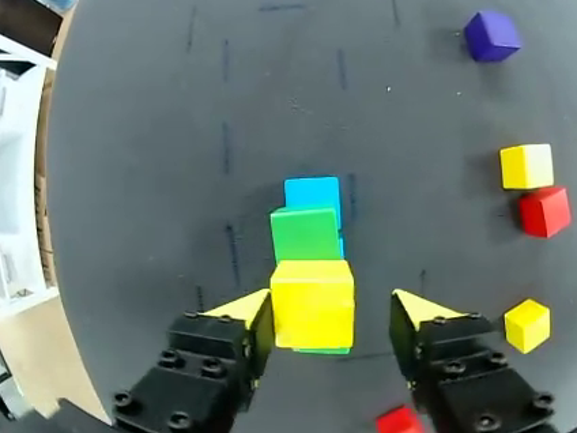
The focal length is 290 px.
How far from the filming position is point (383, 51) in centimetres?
17.1

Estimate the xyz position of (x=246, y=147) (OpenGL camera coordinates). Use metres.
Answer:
(-0.029, 0.046, -0.191)

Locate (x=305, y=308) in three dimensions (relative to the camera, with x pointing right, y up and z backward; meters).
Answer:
(0.006, -0.035, -0.105)

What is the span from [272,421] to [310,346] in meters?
0.176

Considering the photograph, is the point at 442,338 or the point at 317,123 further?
the point at 317,123

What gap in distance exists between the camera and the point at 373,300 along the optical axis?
0.627ft

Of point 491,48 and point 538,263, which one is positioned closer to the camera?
point 491,48

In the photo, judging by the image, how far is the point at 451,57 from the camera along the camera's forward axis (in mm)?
165

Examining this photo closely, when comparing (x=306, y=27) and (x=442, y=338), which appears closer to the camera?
(x=442, y=338)

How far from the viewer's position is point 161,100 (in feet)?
0.640

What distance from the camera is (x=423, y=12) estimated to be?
16.3cm

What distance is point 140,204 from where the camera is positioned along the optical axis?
0.673ft

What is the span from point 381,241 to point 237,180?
0.349ft

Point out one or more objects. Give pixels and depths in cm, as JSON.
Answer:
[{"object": "top yellow cube", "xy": [315, 304], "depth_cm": 10.5}]

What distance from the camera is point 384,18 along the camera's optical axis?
16.8 cm

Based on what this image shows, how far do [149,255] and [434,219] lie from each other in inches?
8.50

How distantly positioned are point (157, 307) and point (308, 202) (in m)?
0.157

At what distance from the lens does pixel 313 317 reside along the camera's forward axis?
0.105 meters
